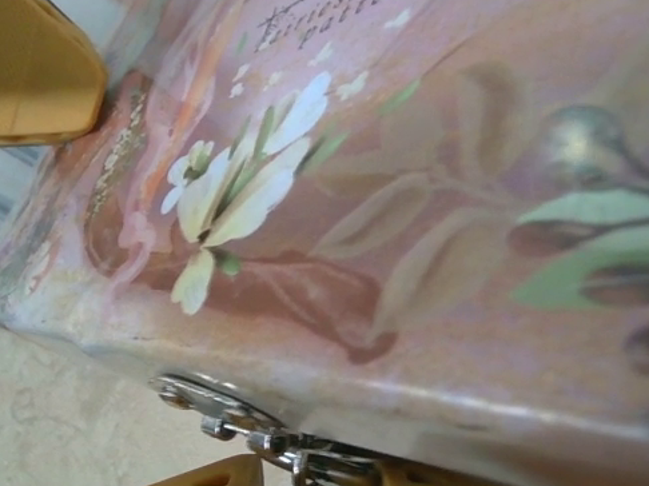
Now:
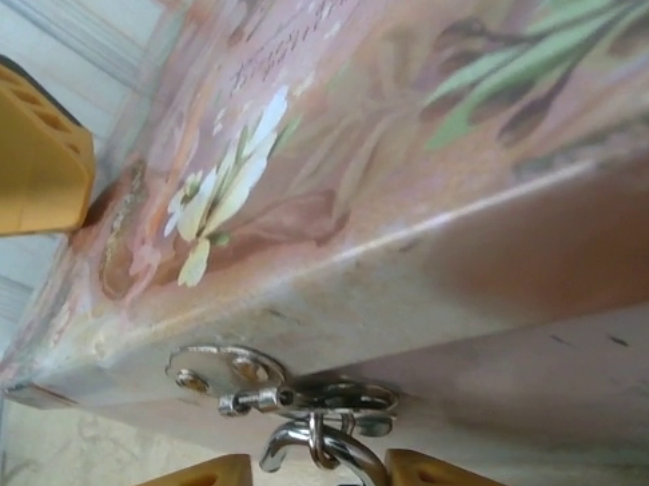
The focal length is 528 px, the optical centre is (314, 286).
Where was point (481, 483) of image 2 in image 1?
on the gripper
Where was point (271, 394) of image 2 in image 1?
moved
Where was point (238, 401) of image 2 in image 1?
moved
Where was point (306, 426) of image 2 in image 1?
moved
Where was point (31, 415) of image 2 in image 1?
out of view
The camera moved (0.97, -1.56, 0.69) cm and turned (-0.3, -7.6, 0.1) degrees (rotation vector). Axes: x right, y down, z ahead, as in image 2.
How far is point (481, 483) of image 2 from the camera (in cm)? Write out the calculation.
Same point in image 1: it moves with the camera, so can't triangulate
Depth by eye ≈ 7.8 cm
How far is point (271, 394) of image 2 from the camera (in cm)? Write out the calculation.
Same point in image 1: it moved, so can't triangulate
Depth by eye ≈ 7.7 cm
